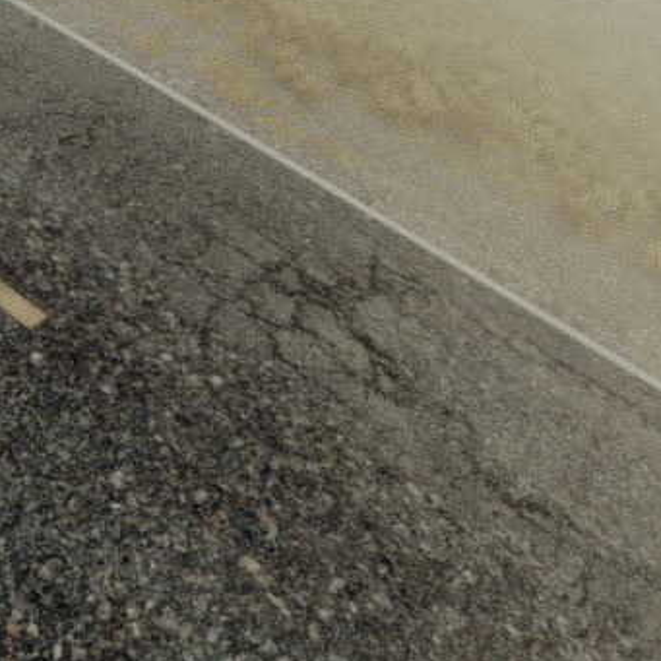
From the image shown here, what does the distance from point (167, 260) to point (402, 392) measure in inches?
94.0

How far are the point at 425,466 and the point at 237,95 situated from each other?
5.45 m

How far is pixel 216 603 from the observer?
13.3 ft

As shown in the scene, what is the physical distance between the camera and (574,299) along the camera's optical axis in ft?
24.7

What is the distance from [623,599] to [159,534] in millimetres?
3334

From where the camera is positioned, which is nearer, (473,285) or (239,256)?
(239,256)

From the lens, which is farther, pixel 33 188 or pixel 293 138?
pixel 293 138

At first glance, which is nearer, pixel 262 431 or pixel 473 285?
pixel 262 431

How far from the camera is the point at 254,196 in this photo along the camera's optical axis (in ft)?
21.6

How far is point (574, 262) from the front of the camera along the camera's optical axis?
804 cm

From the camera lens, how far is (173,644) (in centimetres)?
387

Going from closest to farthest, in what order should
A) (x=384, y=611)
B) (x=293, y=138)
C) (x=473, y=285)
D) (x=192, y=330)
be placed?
(x=384, y=611) → (x=192, y=330) → (x=473, y=285) → (x=293, y=138)

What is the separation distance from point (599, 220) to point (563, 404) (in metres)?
3.62

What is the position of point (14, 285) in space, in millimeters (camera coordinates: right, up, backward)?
(-2546, 383, -4902)

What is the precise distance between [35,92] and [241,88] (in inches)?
106

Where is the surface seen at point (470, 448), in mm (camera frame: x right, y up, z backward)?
(1126, -905, -5365)

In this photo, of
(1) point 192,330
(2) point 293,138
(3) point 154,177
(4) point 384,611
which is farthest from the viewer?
(2) point 293,138

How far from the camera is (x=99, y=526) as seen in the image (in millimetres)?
4092

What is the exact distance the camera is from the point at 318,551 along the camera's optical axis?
4438 mm

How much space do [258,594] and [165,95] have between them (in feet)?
19.0

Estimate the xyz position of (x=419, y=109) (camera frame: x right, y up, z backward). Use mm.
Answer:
(1361, 3406, -9087)

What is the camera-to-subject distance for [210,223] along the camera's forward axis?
6.08 metres

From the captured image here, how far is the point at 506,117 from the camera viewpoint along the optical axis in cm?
995
